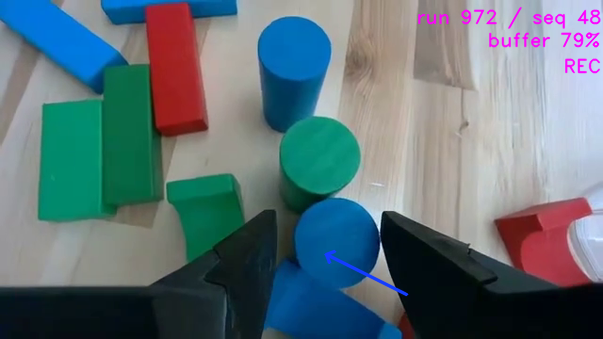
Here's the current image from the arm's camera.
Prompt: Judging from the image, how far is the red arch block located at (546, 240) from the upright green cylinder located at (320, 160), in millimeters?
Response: 131

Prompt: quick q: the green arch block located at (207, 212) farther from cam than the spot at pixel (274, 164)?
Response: No

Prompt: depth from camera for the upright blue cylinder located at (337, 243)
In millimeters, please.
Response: 103

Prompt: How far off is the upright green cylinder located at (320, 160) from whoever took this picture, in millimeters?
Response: 111

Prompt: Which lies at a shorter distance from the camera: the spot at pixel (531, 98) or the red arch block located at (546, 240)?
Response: red arch block located at (546, 240)

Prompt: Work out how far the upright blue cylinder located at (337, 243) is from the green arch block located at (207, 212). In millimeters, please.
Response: 71

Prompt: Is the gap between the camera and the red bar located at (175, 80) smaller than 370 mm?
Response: Yes

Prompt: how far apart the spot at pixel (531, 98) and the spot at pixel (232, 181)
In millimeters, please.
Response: 192

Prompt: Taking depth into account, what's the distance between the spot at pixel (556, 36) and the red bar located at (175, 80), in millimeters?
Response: 247

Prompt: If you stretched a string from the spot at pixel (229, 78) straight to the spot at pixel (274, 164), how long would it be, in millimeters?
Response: 60

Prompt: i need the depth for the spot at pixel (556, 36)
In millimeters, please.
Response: 205

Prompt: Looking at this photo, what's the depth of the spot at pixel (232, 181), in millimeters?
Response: 138

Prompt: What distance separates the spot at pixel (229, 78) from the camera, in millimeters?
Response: 181

